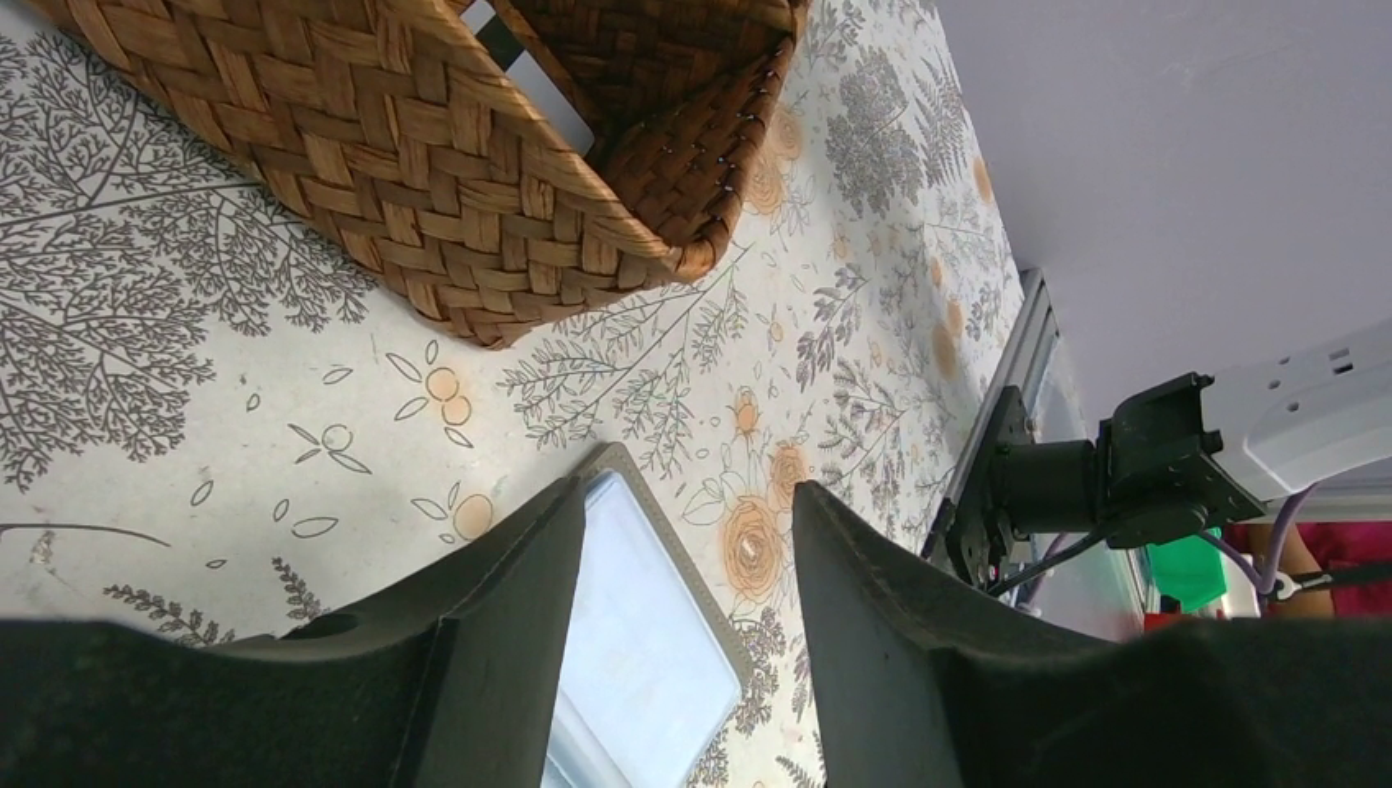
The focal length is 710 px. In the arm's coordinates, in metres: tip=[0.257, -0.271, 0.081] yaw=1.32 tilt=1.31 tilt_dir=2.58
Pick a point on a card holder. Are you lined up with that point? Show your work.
Card holder: at (649, 657)
Going straight down, the gripper lands at: (489, 517)
Gap right in the image ≈ 0.055 m
Gap up in the image ≈ -0.038 m
Image right, in the arm's axes = (cos(yaw), sin(yaw)) = (cos(1.32), sin(1.32)) = (0.248, 0.969)
Image up, in the arm's axes = (-sin(yaw), cos(yaw)) = (-0.969, 0.248)
Move = gap right * image right + gap up * image up = 0.055 * (0.248, 0.969) + (-0.038) * (-0.969, 0.248) = (0.050, 0.044) m
Goal = tip + move = (0.257, -0.271) + (0.050, 0.044) = (0.307, -0.227) m
Distance to move = sqrt(0.050^2 + 0.044^2) = 0.067 m
Lined up (within 0.02 m)? 0.067 >= 0.02, so no
